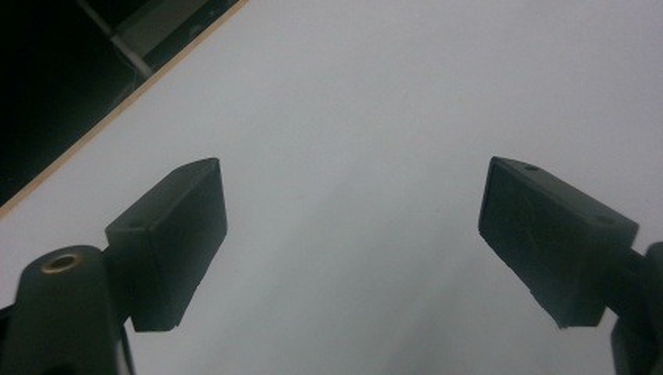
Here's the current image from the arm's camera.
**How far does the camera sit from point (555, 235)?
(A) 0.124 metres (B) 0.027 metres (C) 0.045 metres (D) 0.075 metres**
(D)

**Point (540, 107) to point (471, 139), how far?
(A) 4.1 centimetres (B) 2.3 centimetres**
(A)

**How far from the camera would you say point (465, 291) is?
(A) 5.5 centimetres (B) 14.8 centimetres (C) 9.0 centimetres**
(B)

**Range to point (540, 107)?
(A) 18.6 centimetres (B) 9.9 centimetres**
(A)

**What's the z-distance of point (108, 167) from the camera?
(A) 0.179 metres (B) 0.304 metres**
(B)

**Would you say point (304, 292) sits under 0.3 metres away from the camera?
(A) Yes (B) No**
(A)

